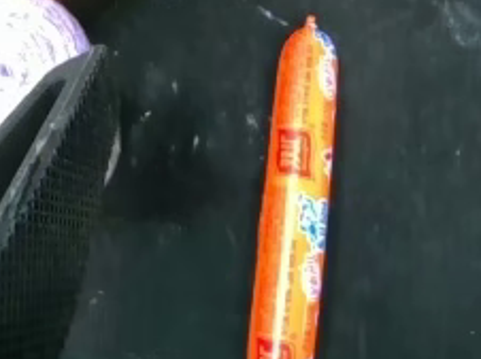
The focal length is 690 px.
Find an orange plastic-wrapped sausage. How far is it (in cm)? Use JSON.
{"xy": [282, 332], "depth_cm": 28.3}
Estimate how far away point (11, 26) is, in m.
0.203
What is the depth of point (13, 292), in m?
0.082
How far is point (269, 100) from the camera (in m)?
0.337
